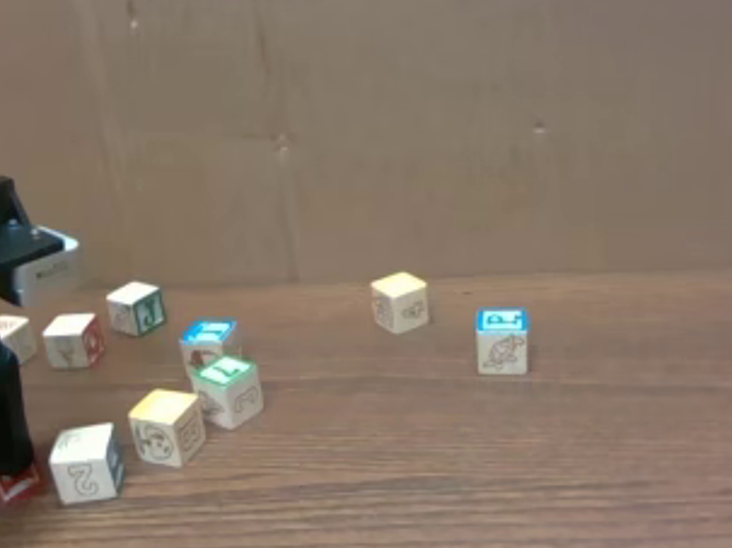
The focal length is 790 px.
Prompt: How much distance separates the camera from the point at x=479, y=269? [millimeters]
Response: Approx. 635 millimeters

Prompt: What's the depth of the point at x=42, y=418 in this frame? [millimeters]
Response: Approx. 488 millimeters

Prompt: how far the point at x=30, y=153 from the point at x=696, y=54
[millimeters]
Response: Approx. 517 millimeters

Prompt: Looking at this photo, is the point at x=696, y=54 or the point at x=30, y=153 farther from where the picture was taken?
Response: The point at x=30, y=153

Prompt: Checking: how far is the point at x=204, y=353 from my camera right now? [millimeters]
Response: Approx. 494 millimeters

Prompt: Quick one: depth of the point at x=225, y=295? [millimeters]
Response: Approx. 647 millimeters

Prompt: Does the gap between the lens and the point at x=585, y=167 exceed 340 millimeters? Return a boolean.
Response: True

